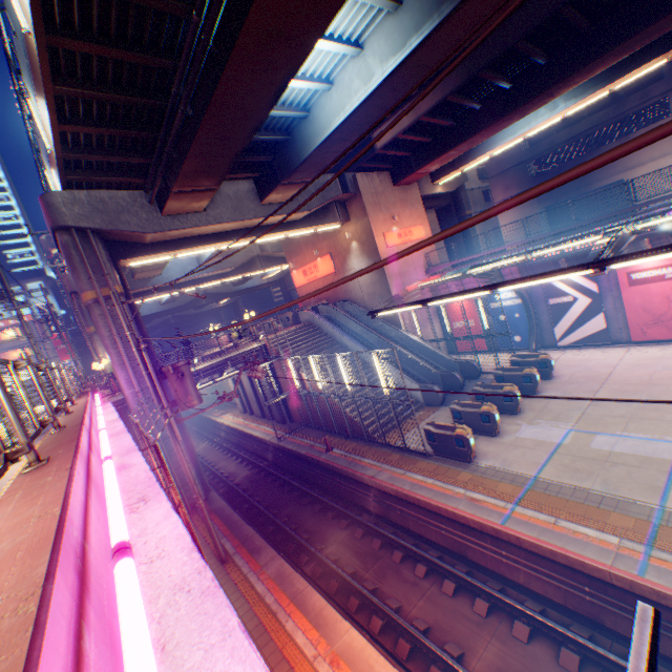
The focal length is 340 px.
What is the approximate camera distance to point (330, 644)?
7918mm

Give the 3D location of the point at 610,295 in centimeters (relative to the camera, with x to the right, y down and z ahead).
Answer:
(1482, -218, 1814)

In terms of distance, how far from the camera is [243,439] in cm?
2633

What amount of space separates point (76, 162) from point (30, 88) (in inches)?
103

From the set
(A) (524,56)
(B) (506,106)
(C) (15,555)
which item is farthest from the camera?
(B) (506,106)

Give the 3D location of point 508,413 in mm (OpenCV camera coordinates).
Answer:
(7888, 3524, 15344)

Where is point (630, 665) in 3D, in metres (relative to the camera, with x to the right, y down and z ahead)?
(1.07, 1.20, 1.22)

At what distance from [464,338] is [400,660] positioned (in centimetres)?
1643

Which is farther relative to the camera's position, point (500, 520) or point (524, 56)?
point (524, 56)

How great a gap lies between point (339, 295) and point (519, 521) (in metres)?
21.8

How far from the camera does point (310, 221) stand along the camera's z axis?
2291cm

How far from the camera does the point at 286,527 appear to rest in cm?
1406

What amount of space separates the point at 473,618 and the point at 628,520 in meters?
4.67

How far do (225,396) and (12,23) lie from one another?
40.1 ft

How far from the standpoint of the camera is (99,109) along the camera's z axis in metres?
10.8

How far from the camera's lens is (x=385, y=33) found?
1057 cm

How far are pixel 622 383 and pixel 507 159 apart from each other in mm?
32837

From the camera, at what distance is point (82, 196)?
14406 millimetres

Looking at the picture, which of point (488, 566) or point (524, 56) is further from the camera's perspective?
point (524, 56)

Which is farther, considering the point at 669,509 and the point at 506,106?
the point at 506,106

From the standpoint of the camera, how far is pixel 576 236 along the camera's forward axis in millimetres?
12750

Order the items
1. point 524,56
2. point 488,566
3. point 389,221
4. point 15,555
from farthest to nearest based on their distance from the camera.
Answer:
1. point 389,221
2. point 524,56
3. point 488,566
4. point 15,555

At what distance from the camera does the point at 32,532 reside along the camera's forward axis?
5.71 feet
